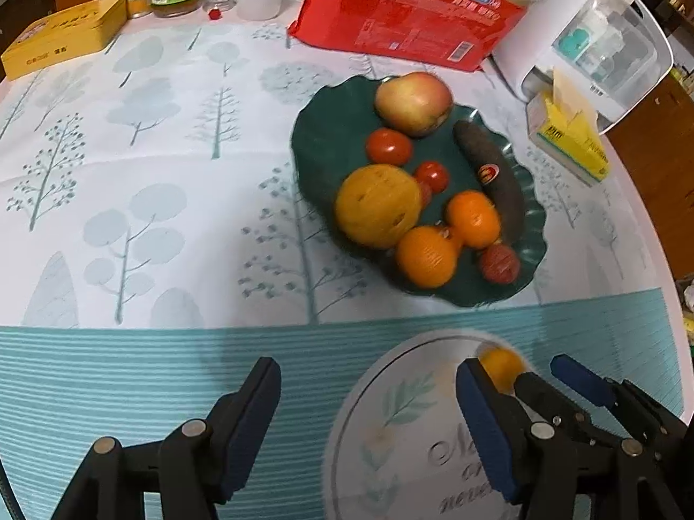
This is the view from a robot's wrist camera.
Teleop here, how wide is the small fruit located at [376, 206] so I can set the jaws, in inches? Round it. 2 in
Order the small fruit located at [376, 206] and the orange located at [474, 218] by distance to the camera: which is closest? the small fruit
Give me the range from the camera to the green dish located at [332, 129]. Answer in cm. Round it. 26 cm
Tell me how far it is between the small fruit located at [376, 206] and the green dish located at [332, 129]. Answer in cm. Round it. 11 cm
